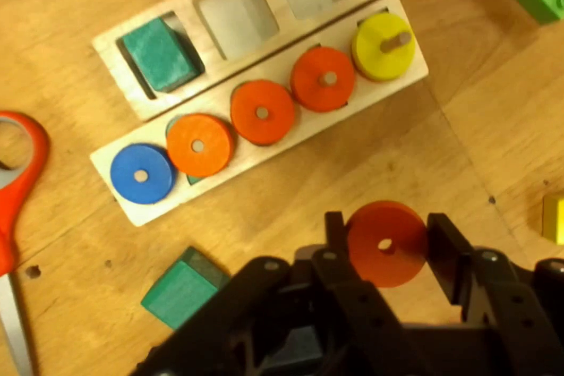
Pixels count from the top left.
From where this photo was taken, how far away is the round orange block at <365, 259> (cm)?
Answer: 16.4 cm
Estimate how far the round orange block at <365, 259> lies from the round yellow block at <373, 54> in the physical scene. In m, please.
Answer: 0.122 m
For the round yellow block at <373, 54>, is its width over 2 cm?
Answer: yes
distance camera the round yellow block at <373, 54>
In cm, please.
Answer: 22.3 cm
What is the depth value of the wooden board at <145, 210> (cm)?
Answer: 24.4 cm
